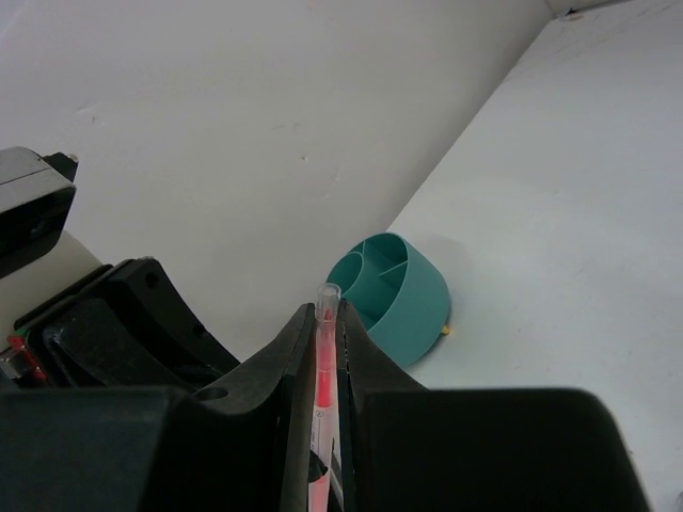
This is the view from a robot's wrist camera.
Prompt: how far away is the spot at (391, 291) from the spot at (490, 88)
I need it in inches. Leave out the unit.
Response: 17.7

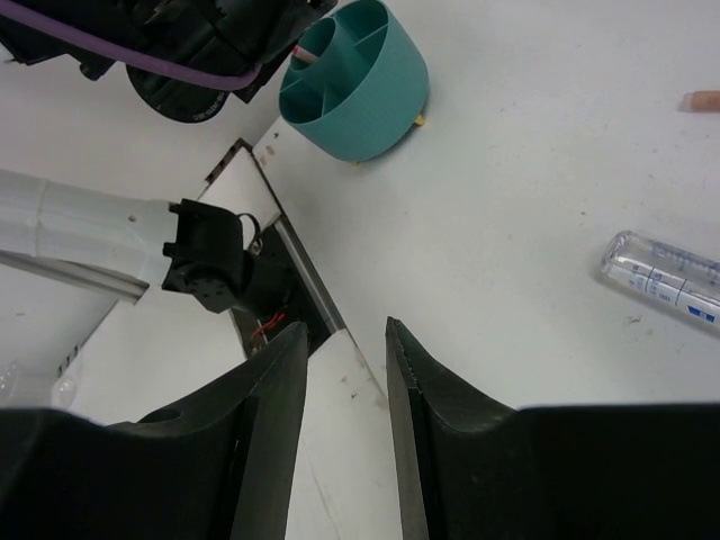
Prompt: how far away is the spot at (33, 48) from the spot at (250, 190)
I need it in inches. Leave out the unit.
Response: 16.4

